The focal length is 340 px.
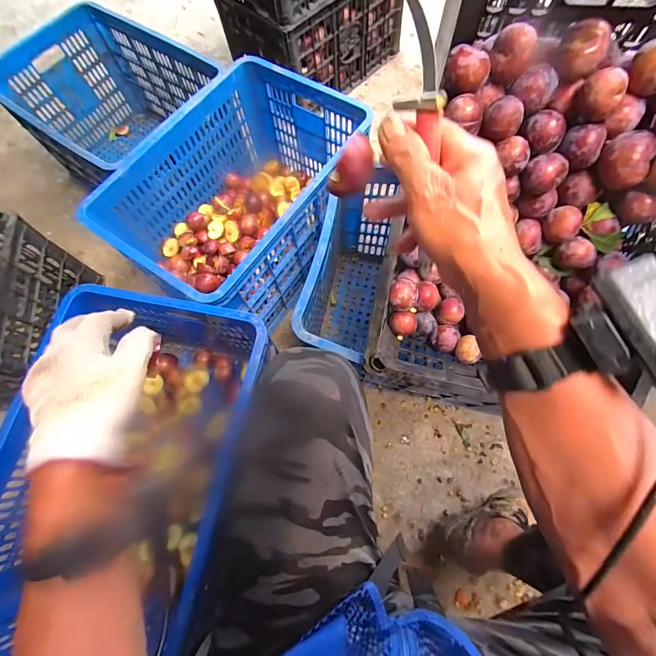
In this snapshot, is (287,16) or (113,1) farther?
(113,1)

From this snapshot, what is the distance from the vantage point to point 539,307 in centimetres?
20.1

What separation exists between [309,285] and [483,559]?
0.54m

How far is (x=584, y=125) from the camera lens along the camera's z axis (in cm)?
42.8

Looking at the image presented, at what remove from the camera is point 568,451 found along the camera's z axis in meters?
0.20

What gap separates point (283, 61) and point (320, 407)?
3.600 ft

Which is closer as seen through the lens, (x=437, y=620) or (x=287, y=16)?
(x=437, y=620)

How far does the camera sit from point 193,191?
0.88 meters

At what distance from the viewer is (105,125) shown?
1.14m

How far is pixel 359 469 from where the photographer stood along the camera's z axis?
1.211 feet

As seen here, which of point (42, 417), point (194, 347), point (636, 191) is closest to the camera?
point (42, 417)

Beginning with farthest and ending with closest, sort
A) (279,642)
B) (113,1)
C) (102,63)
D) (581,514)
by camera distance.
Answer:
(113,1) → (102,63) → (279,642) → (581,514)

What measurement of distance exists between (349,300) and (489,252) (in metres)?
0.68

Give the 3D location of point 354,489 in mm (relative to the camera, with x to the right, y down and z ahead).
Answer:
(29, 175, 368)

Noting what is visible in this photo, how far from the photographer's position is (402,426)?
2.594ft

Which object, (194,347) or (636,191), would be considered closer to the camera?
(636,191)

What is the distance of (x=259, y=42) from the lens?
102.7 centimetres

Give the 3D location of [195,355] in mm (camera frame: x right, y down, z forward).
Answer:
(-319, 66, 816)

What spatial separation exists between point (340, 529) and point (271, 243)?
477mm

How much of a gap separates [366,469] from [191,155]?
2.703 ft

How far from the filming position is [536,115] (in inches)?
17.46

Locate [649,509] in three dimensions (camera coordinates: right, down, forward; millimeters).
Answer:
(163, 92, 173)

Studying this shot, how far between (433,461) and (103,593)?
0.66m
